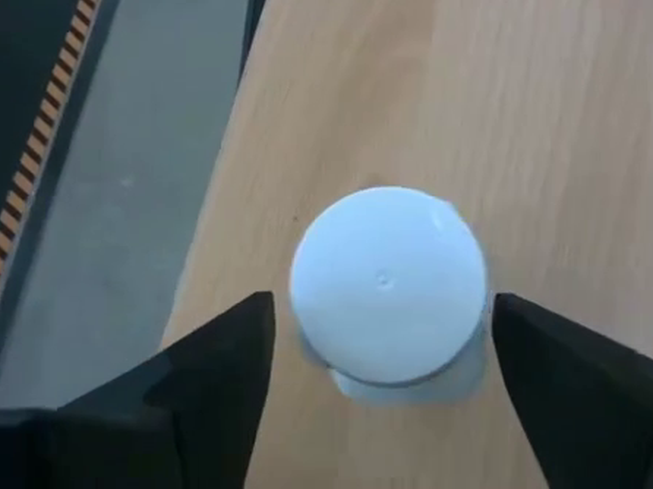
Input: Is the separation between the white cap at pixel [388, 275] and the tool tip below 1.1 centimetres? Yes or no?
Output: No
